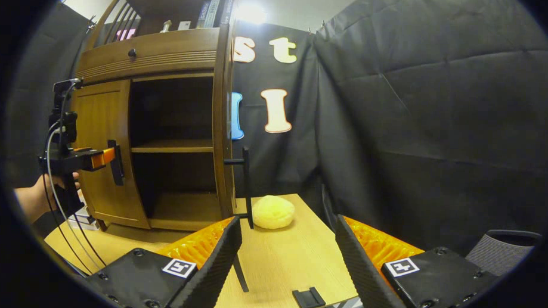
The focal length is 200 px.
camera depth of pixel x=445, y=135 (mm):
416
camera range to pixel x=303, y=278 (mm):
434
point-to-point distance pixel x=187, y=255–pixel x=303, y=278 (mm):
499
